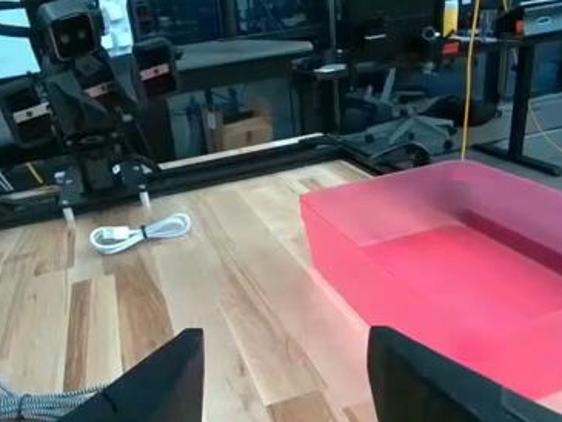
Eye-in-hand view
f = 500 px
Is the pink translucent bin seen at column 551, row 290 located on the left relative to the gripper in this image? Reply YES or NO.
NO
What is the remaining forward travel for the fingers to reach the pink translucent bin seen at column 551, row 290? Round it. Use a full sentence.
Ignoring sideways offset, the pink translucent bin seen at column 551, row 290 is ahead of the fingertips along the gripper's pointing direction by 27 cm.
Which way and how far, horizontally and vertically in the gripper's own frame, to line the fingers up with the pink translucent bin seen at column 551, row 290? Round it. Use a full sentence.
The gripper should go 24 cm to the right and 11 cm down.
